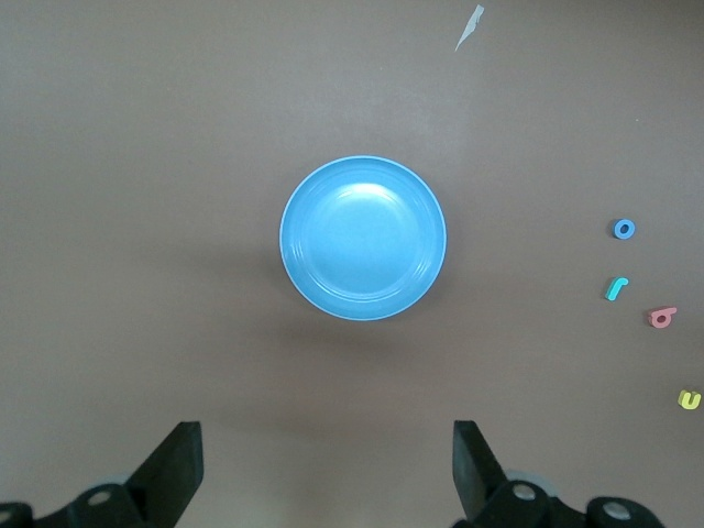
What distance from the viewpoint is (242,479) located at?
59.8 cm

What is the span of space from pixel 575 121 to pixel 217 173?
0.433 m

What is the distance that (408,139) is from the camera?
506 mm

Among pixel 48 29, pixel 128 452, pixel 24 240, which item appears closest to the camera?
pixel 48 29

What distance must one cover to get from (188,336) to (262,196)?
208mm

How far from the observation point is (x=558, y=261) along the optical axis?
1.762 ft

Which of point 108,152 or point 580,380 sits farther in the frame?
point 580,380

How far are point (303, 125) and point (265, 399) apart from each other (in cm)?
35.7

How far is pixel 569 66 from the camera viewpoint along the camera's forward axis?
49.0 centimetres

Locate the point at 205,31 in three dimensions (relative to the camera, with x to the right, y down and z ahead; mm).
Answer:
(-171, -271, 481)

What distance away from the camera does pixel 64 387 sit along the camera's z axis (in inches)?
22.39

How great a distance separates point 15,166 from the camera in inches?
20.11

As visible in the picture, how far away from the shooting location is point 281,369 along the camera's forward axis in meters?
0.564

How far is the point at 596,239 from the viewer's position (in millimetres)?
531

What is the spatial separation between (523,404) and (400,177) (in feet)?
1.140

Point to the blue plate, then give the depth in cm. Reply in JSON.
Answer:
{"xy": [363, 238], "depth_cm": 52.3}

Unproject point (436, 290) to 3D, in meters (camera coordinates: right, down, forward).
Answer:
(0.103, 0.028, 0.544)

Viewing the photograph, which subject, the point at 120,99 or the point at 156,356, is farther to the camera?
the point at 156,356
